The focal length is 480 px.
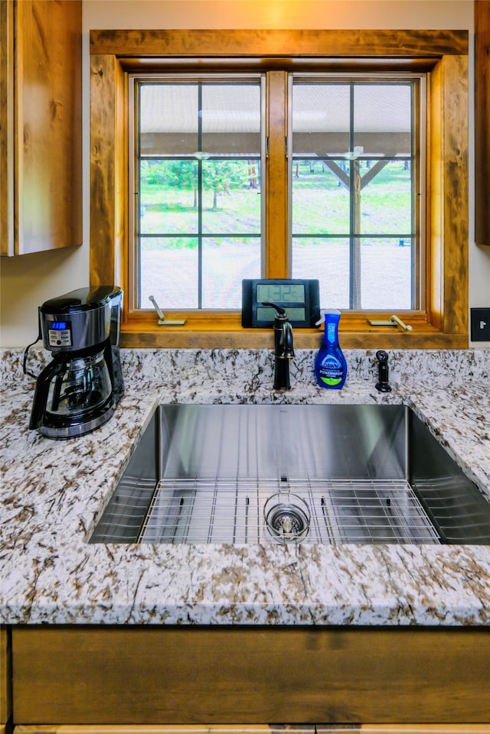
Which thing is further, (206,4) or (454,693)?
(206,4)

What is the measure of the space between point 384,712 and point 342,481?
0.70 m

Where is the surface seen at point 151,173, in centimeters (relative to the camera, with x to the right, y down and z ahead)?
(-33, -68, 167)

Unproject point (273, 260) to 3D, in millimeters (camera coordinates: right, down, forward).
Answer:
(99, -370, 1645)

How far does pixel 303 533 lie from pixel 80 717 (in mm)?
558

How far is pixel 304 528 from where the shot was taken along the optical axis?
3.46 feet

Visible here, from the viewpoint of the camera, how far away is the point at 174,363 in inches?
59.9

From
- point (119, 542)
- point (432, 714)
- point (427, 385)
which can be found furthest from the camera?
point (427, 385)

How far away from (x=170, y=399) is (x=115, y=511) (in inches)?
18.5

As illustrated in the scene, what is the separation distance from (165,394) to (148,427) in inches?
5.0

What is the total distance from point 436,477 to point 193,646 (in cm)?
75

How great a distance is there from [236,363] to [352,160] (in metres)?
0.82

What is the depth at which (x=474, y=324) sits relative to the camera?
5.07ft

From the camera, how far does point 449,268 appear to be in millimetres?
1537

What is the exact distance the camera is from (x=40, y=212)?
1.25 meters

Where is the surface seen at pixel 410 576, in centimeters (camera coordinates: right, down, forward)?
(22, 27, 62)

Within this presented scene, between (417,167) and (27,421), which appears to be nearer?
(27,421)

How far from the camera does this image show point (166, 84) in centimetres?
164

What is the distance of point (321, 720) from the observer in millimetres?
595

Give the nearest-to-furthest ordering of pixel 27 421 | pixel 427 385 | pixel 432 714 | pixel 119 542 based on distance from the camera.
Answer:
1. pixel 432 714
2. pixel 119 542
3. pixel 27 421
4. pixel 427 385

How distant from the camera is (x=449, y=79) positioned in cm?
150

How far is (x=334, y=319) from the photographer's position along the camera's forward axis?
140cm
